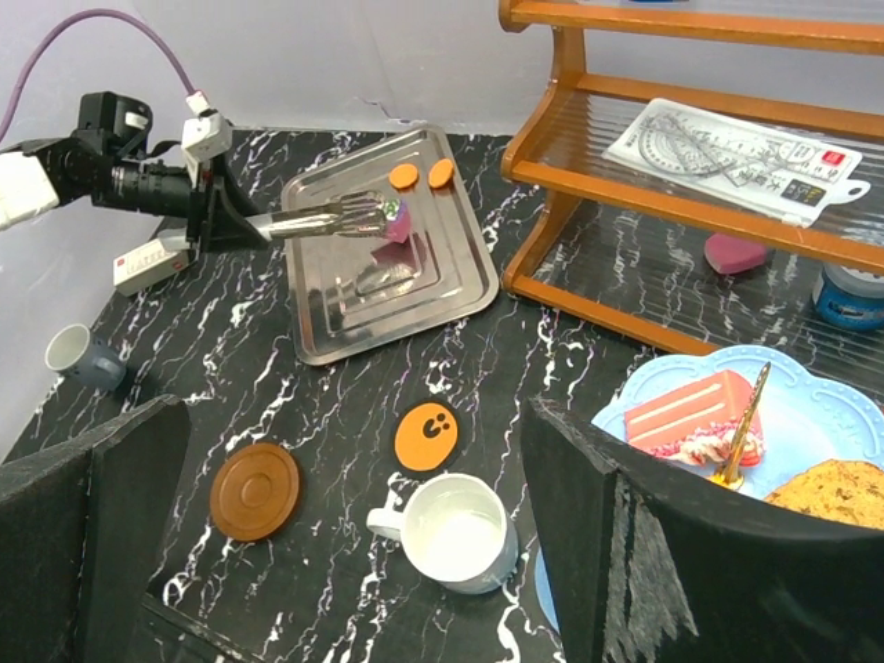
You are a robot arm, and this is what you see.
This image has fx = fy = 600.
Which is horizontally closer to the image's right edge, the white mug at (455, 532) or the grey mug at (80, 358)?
the white mug

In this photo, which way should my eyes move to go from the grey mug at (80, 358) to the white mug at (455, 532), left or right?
right

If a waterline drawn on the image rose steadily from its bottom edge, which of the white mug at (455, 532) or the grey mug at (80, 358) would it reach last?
the grey mug

